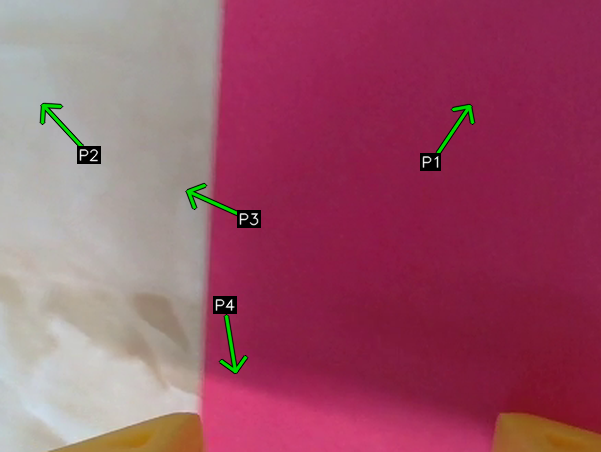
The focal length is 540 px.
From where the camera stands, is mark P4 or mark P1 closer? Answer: I'd say mark P1.
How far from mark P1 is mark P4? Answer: Around 0.065 metres.
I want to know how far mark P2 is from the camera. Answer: Approximately 0.104 metres.
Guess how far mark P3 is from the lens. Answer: Roughly 0.099 metres from the viewpoint.
